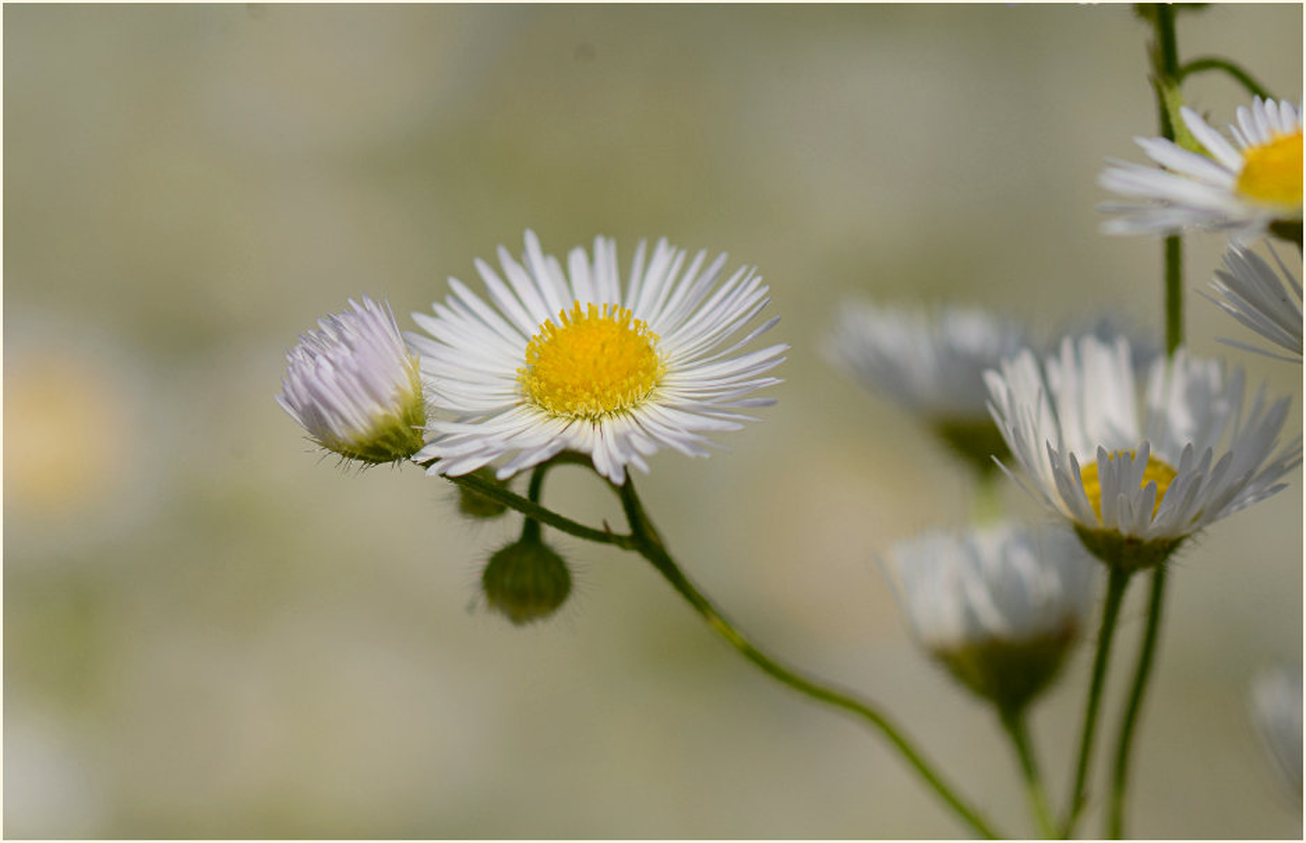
Question: Estimate, in the real 3D scene, the distance from the erigeron annuus flower at <590, 360> to the thin stem at <539, 511>.
Answer: 1.1 cm

Question: What depth does the camera see the flower bud at <356, 385> at?
Answer: 7.9 cm

Question: Let me know the depth of the yellow disc floret at <590, 362>.
Answer: 8.7 cm

Question: how far apart the spot at <403, 378> and the flower bud at <356, 385>
Answer: 0.2 cm

